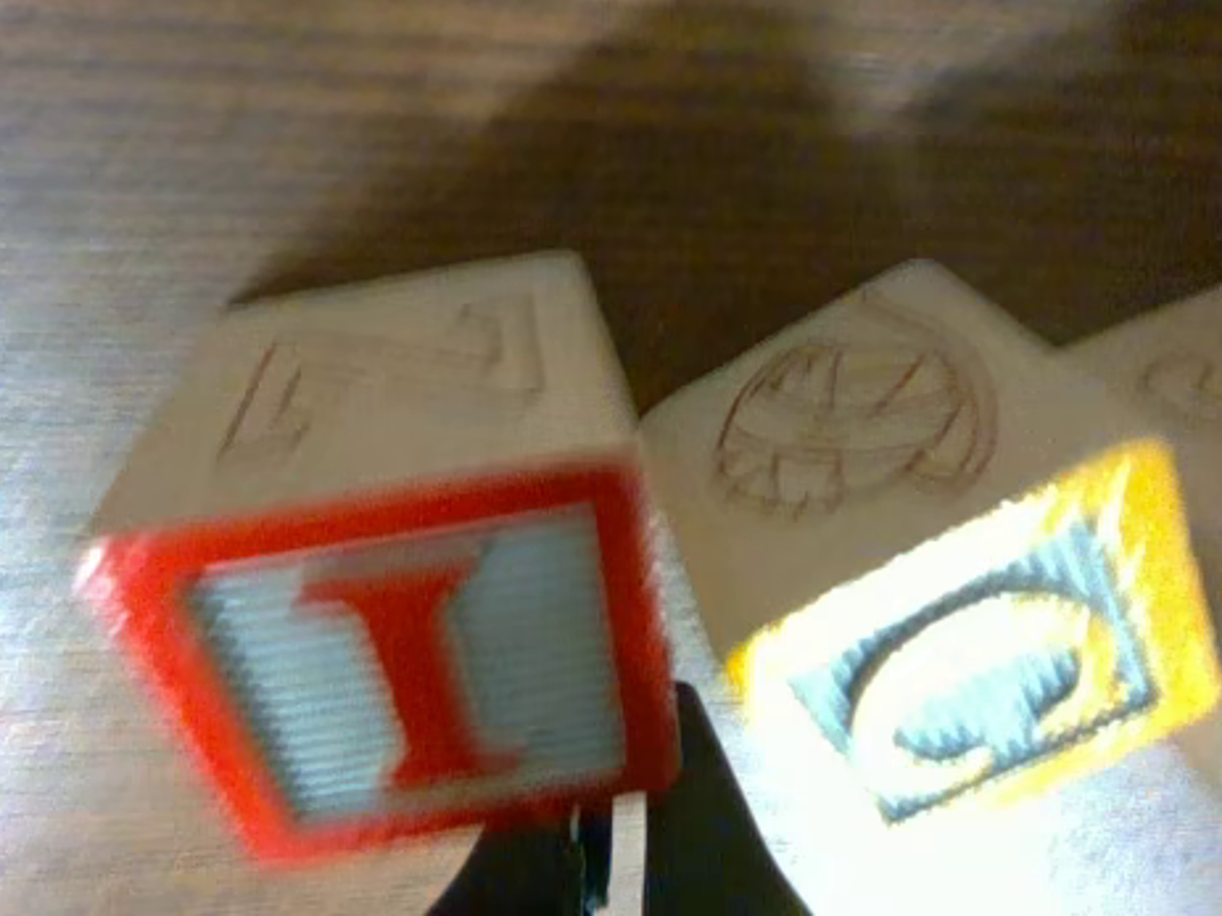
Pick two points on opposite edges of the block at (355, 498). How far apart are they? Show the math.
Actual span ≈ 4.2 cm
Endpoints: (319, 294), (415, 832)
Span in pixels = sqrt((415 - 319)^2 + (832 - 294)^2) = 546 px
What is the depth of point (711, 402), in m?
0.074
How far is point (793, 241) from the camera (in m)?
0.072
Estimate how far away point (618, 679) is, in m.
0.058
